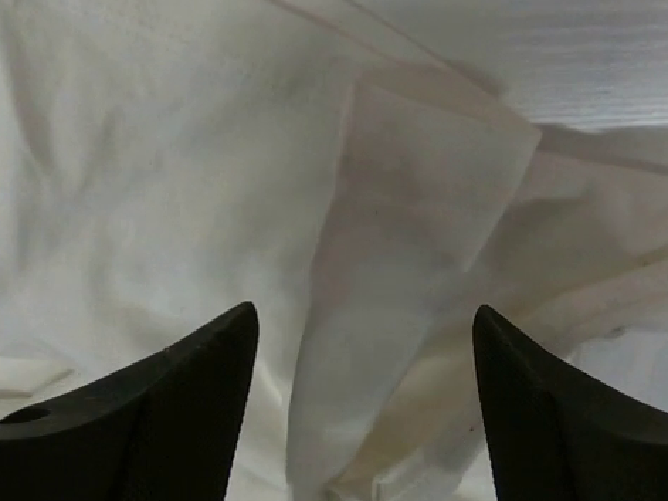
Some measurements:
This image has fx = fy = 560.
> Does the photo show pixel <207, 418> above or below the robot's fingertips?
Below.
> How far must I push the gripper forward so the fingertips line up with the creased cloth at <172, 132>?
1.4 in.
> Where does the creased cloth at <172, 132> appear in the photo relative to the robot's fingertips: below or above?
Above.
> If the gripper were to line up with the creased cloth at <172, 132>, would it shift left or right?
Left.
